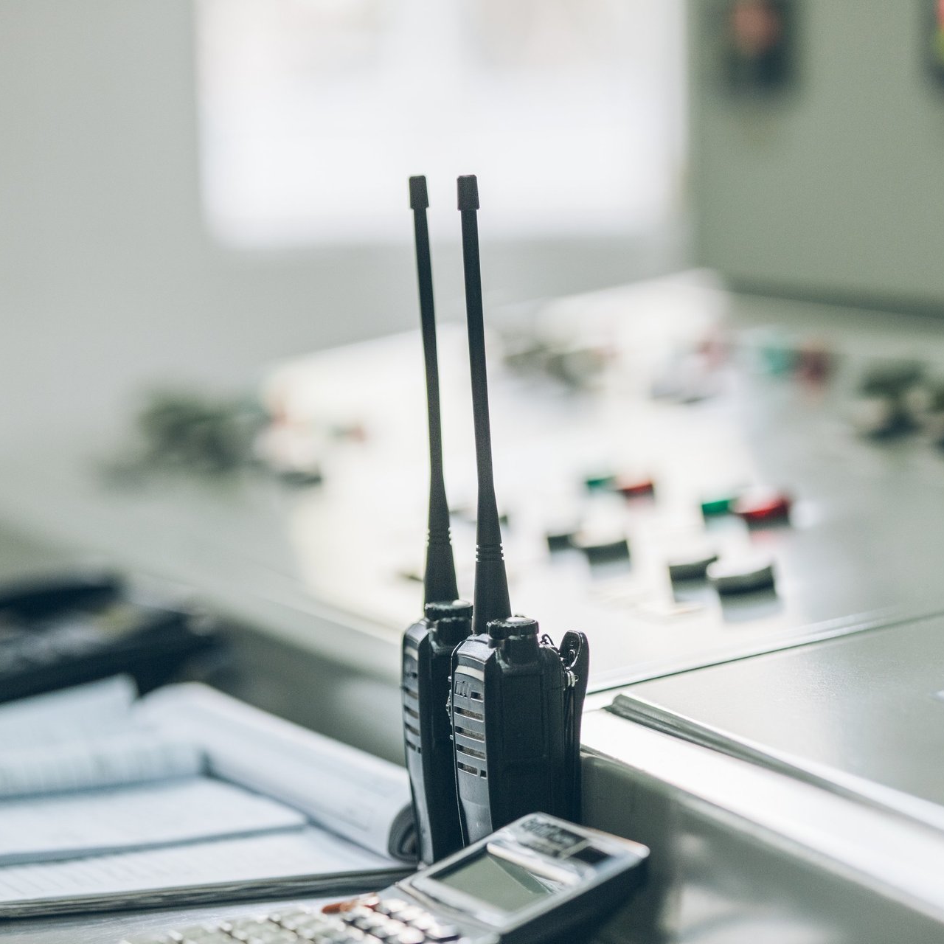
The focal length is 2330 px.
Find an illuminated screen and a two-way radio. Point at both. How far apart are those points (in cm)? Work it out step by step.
Illuminated screen: pixel (498, 882), depth ≈ 80.0 cm
Two-way radio: pixel (437, 613), depth ≈ 87.3 cm
Offset across the image ≈ 9.0 cm
Depth offset = 87.3 − 80.0 = 7.3 cm
Straight-line distance = √(offset across the image² + depth offset²) = √(9.0² + 7.3²) = 11.6 cm
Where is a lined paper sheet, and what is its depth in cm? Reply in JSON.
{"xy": [99, 877], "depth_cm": 90.4}
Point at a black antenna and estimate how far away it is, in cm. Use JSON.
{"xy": [482, 420], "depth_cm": 83.8}
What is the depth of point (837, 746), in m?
0.797
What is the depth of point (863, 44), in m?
1.544
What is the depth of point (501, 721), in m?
0.827
